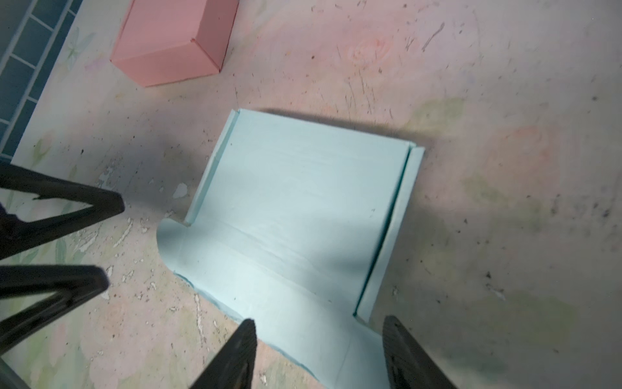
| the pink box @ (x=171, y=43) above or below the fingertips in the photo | above |
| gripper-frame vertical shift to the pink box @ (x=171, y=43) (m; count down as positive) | -0.127 |
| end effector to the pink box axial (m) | 0.240 |
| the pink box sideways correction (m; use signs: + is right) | -0.161 |
